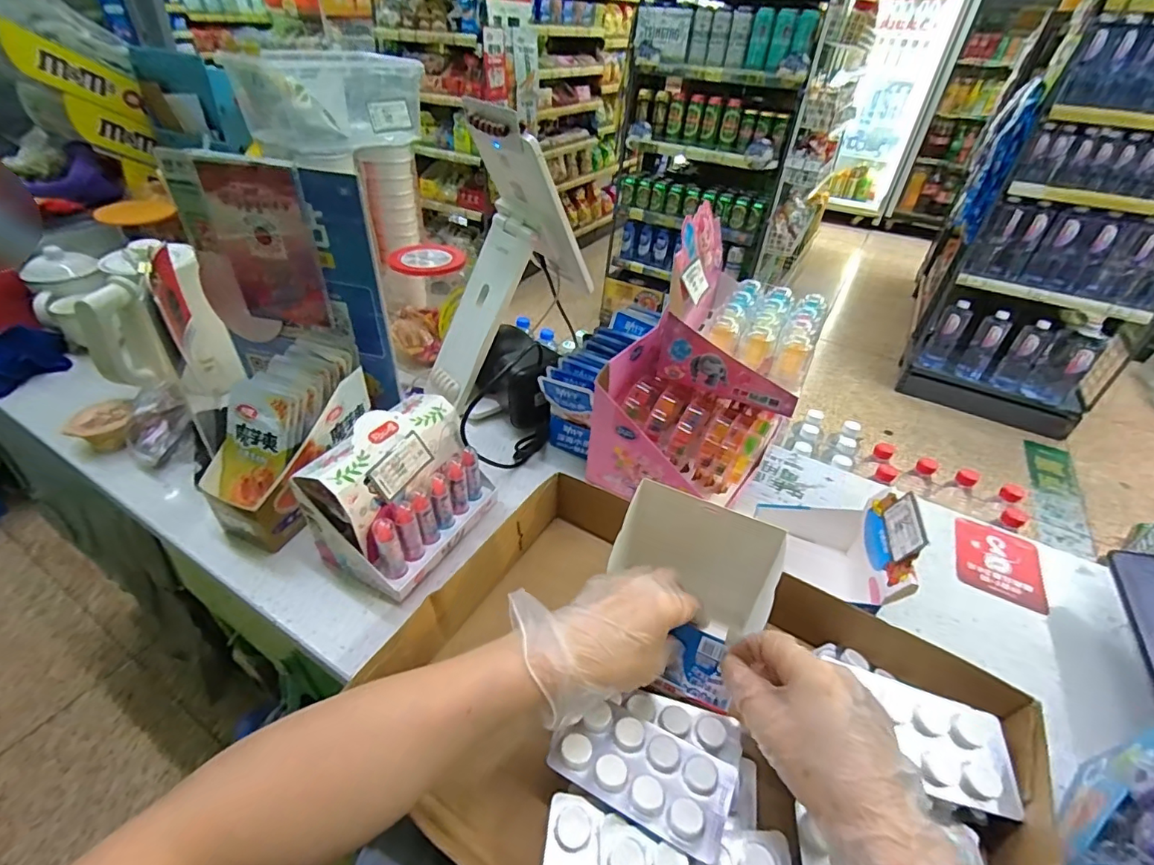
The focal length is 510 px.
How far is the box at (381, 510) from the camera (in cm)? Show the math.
Edge pixels: (314, 543), (459, 417)
True size: about 18.6 cm
Size in pixels = sqrt((459 - 314)^2 + (543 - 417)^2) = 192 px
Distance = focal length * true size / size in pixels = 510 * 18.6 / 192 = 49.4 cm
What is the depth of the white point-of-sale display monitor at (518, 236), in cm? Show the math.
Edge pixels: (503, 107), (462, 411)
True size: about 39.0 cm
Size in pixels = sqrt((503 - 462)^2 + (411 - 107)^2) = 307 px
Distance = focal length * true size / size in pixels = 510 * 39.0 / 307 = 64.8 cm
